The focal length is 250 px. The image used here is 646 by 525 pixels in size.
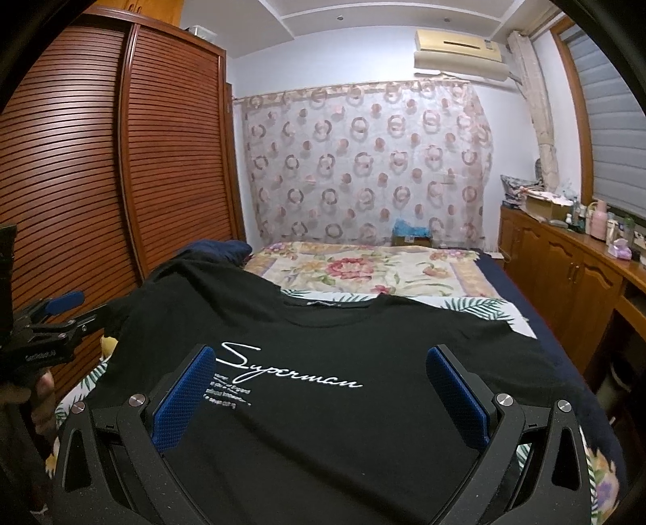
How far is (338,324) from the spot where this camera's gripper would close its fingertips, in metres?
0.242

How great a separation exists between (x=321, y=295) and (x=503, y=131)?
220.1 centimetres

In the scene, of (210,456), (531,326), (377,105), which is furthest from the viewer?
(377,105)

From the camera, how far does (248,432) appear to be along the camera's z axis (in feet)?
0.664

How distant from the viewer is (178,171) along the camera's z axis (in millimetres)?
923

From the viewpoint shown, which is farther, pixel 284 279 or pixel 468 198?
pixel 468 198

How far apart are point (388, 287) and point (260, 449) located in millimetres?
920

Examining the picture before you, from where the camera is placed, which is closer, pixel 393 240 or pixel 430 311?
pixel 430 311

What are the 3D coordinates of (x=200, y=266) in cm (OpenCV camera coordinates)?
(-21.5, -1.5, 40.6)

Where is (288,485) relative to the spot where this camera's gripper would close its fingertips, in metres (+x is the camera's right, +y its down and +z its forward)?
(-0.029, 0.138, 0.024)

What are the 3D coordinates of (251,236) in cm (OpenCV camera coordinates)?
(-67.7, -36.7, 233.0)

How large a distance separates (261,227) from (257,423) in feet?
7.334

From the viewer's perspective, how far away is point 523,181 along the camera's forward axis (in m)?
1.491

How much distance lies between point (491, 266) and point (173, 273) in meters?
1.405

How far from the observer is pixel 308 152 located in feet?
6.410

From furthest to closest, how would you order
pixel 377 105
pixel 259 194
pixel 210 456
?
pixel 259 194
pixel 377 105
pixel 210 456

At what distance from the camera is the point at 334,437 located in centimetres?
19.7

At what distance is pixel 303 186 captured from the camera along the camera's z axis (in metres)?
2.076

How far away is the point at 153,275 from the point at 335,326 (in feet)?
1.136

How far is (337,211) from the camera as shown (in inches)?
82.48

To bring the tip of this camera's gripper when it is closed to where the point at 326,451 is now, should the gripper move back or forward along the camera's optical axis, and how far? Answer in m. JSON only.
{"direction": "forward", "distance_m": 0.054}

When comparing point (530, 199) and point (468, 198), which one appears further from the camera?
point (468, 198)

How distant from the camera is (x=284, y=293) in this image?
47.0cm

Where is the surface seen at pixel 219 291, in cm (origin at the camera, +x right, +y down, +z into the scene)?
(-17.1, 2.8, 39.6)

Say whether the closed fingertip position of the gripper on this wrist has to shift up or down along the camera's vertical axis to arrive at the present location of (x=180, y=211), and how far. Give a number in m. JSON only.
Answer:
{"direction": "up", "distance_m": 0.320}

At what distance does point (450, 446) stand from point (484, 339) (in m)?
0.184

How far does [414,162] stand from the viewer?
178.7 cm
